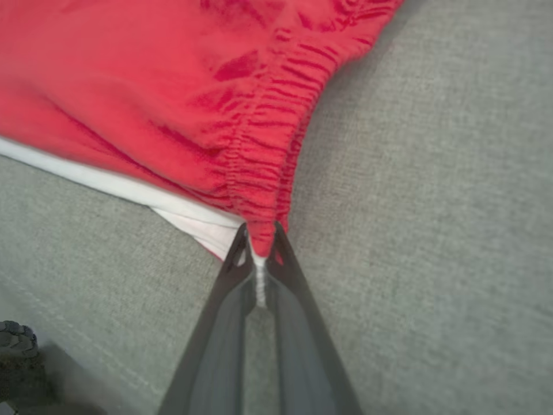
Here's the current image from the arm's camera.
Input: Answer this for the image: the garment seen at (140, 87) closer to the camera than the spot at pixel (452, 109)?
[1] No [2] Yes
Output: [1] No
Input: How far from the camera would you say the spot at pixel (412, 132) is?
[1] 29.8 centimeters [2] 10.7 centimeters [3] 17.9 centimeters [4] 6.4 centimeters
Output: [2] 10.7 centimeters
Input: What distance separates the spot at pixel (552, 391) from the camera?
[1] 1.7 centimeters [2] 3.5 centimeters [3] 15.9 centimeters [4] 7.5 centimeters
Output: [4] 7.5 centimeters
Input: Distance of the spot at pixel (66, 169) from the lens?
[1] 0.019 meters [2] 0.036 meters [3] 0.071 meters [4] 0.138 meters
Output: [4] 0.138 meters
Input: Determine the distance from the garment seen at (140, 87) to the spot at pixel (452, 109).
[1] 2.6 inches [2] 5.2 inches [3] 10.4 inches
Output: [2] 5.2 inches
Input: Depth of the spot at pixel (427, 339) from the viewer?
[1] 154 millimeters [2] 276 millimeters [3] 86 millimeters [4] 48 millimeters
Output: [3] 86 millimeters
